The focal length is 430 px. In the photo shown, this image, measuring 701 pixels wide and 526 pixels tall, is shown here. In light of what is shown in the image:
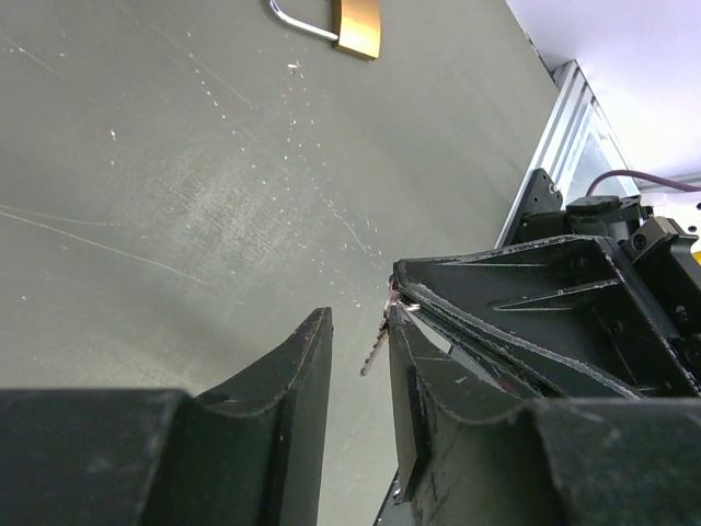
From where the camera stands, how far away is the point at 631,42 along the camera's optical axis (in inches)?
23.50

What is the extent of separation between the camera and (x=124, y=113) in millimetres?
292

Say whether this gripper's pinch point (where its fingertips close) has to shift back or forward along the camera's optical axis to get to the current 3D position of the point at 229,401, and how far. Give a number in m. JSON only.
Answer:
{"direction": "back", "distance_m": 0.077}

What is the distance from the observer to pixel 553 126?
2.036 feet

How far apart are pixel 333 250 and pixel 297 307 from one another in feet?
0.204

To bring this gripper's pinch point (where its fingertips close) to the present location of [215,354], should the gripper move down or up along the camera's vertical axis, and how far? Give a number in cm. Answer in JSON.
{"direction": "down", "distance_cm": 5.0}

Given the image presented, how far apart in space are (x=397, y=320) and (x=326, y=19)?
1.182 ft

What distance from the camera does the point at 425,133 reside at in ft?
1.524

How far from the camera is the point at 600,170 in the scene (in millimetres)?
701

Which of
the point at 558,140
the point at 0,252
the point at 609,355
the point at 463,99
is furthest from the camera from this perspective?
the point at 558,140

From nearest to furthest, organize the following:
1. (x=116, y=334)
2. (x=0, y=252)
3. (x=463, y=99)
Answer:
(x=0, y=252) → (x=116, y=334) → (x=463, y=99)

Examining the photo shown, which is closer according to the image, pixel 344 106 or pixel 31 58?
pixel 31 58

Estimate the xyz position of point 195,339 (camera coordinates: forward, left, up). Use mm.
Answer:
(316, 119, -56)

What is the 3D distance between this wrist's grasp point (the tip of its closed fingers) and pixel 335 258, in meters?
0.244

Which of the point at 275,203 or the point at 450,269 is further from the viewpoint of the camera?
the point at 275,203

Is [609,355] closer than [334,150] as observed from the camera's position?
Yes

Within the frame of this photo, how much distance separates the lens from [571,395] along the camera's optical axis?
0.460ft

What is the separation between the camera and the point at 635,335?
148 millimetres

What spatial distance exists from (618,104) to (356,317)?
59.9 cm

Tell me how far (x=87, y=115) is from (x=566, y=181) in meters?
0.603

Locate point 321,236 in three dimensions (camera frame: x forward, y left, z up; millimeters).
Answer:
(383, 31, 25)

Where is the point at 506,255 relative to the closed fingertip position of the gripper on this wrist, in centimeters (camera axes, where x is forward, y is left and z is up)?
(2.0, -5.9, 2.2)

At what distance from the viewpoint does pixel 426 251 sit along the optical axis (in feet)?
1.508

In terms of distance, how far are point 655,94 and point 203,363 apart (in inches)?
29.29

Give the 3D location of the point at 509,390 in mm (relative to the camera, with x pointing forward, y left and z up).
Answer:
(156, -56, -46)

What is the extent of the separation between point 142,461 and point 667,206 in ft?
1.635

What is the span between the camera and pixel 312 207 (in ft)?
1.242
